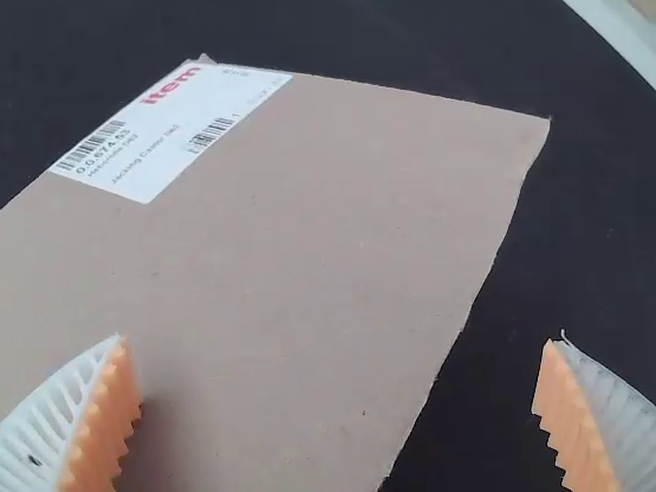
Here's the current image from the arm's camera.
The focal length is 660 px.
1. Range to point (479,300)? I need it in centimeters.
32.7 cm
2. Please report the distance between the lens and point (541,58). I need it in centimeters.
49.1 cm
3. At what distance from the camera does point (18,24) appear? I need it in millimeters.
320 mm
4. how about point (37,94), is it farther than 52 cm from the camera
nope
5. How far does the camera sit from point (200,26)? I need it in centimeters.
36.7 cm
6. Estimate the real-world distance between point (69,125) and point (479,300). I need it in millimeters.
226 mm
